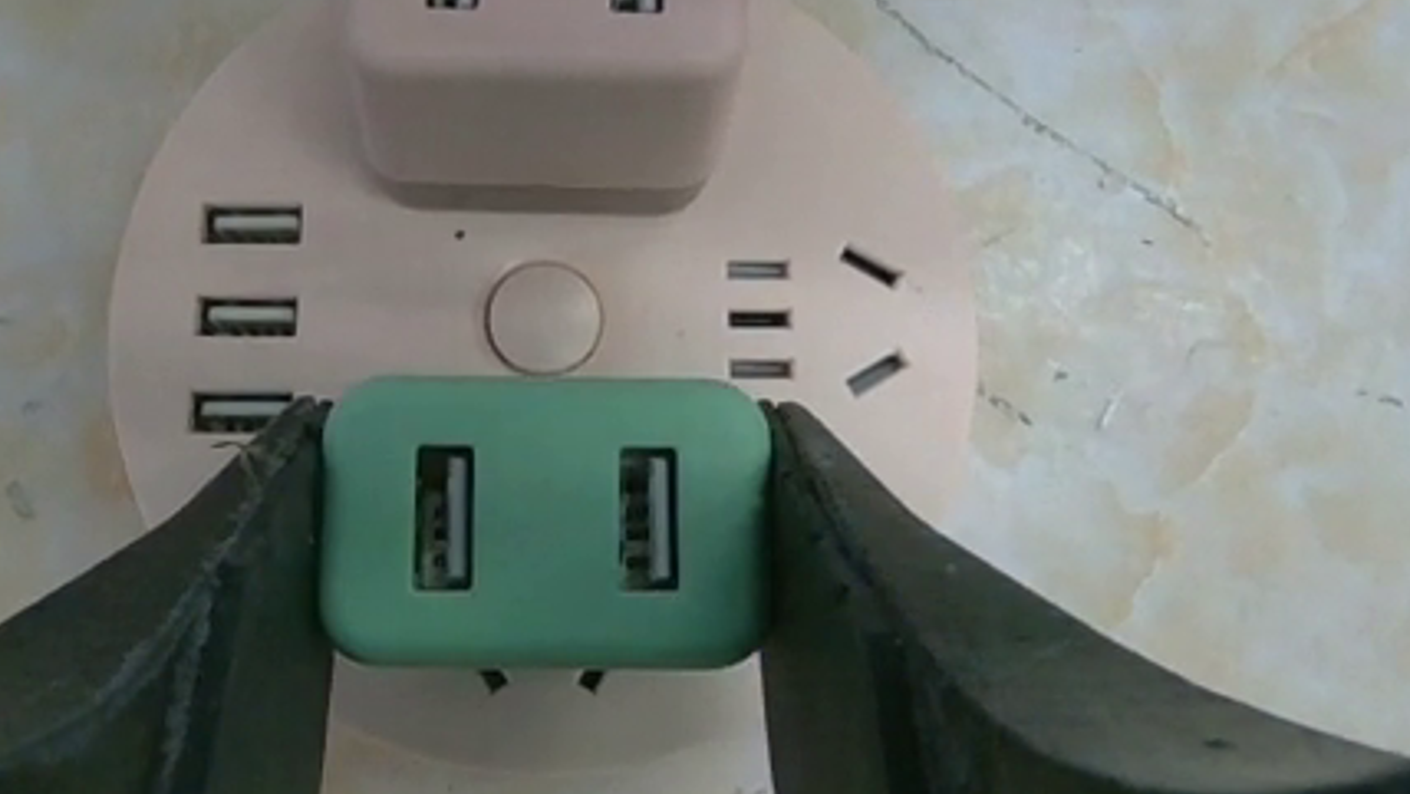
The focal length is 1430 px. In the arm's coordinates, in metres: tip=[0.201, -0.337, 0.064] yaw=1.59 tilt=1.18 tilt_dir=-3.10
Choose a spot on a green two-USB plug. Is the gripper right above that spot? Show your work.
Green two-USB plug: pixel (548, 522)
Where the gripper would land: (550, 442)
Error right in the image ≈ 0.001 m
Error up in the image ≈ -0.012 m
Image right, in the arm's axes = (cos(yaw), sin(yaw)) = (cos(1.59), sin(1.59)) = (-0.019, 1.000)
Image up, in the arm's axes = (-sin(yaw), cos(yaw)) = (-1.000, -0.019)
Move = error right × image right + error up × image up = 0.001 × (-0.019, 1.000) + (-0.012) × (-1.000, -0.019) = (0.012, 0.001) m
New position = tip + move = (0.201, -0.337) + (0.012, 0.001) = (0.213, -0.336) m
Length of the move = √(0.012² + 0.001²) = 0.012 m
Lined up (within 0.02 m)? 0.012 < 0.02, so yes
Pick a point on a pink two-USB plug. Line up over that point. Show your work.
Pink two-USB plug: pixel (548, 21)
Where the gripper would land: (550, 442)
Error right in the image ≈ 0.001 m
Error up in the image ≈ 0.035 m
Image right, in the arm's axes = (cos(yaw), sin(yaw)) = (cos(1.59), sin(1.59)) = (-0.019, 1.000)
Image up, in the arm's axes = (-sin(yaw), cos(yaw)) = (-1.000, -0.019)
Move = error right × image right + error up × image up = 0.001 × (-0.019, 1.000) + 0.035 × (-1.000, -0.019) = (-0.035, 0.000) m
New position = tip + move = (0.201, -0.337) + (-0.035, 0.000) = (0.166, -0.337) m
Length of the move = √((-0.035)² + 0.000²) = 0.035 m
Lined up to begin with (within 0.02 m)? 0.035 ≥ 0.02, so no
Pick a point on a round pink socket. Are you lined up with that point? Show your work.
Round pink socket: pixel (845, 373)
Where the gripper would land: (550, 442)
Error right in the image ≈ 0.035 m
Error up in the image ≈ 0.012 m
Image right, in the arm's axes = (cos(yaw), sin(yaw)) = (cos(1.59), sin(1.59)) = (-0.019, 1.000)
Image up, in the arm's axes = (-sin(yaw), cos(yaw)) = (-1.000, -0.019)
Move = error right × image right + error up × image up = 0.035 × (-0.019, 1.000) + 0.012 × (-1.000, -0.019) = (-0.013, 0.035) m
New position = tip + move = (0.201, -0.337) + (-0.013, 0.035) = (0.188, -0.302) m
Length of the move = √((-0.013)² + 0.035²) = 0.037 m
Lined up (within 0.02 m)? 0.037 ≥ 0.02, so no
